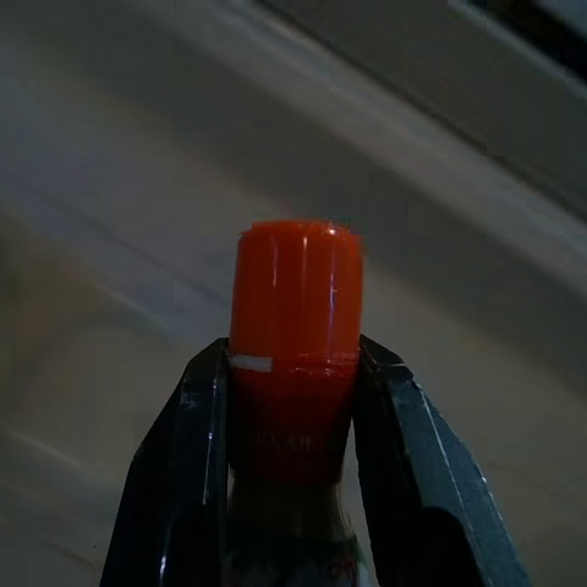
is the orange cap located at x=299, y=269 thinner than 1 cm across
no
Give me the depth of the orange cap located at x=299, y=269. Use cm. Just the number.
8.9
